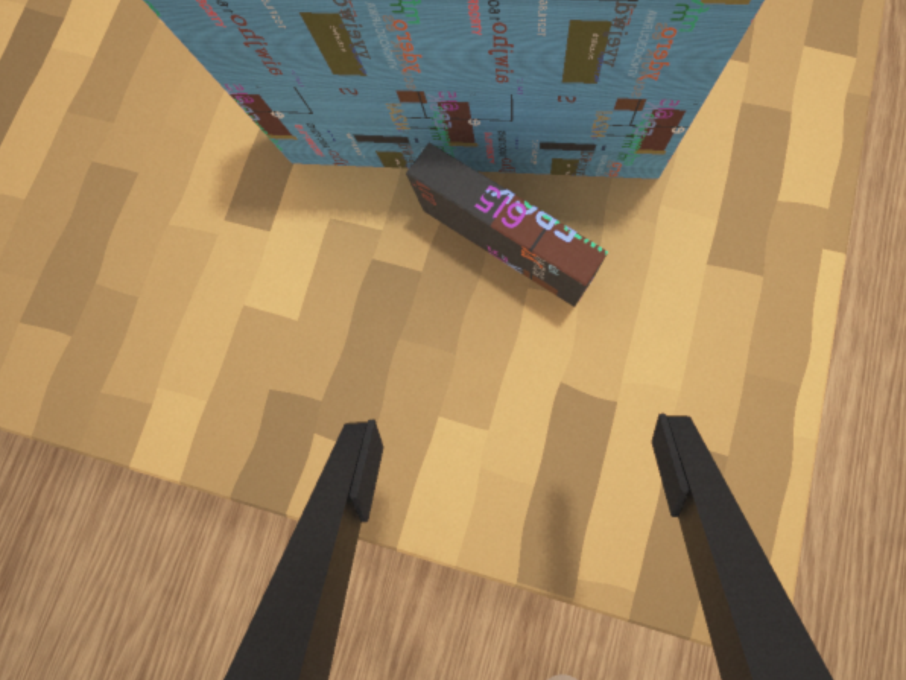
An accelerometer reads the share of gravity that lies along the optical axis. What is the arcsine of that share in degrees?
Approx. 79°

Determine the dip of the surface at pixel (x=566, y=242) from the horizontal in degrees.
Approx. 0°

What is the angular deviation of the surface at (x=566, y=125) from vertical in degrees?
Approx. 0°

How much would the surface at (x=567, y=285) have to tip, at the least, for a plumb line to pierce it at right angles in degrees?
Approx. 90°

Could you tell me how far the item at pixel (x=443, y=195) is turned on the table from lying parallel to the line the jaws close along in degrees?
Approx. 35°

